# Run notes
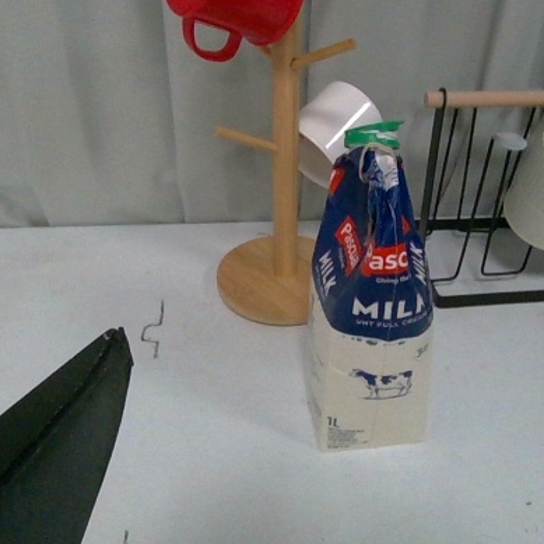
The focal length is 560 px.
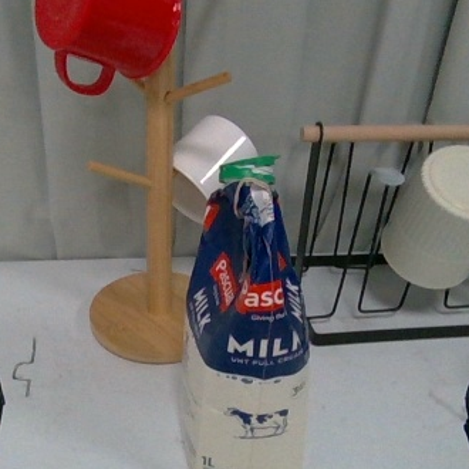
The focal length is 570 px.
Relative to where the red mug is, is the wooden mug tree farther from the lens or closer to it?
Farther

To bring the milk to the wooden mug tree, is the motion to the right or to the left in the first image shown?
Left

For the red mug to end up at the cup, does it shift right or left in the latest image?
Right

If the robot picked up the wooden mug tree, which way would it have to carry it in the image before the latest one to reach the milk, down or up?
Down

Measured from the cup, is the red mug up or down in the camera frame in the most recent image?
Up

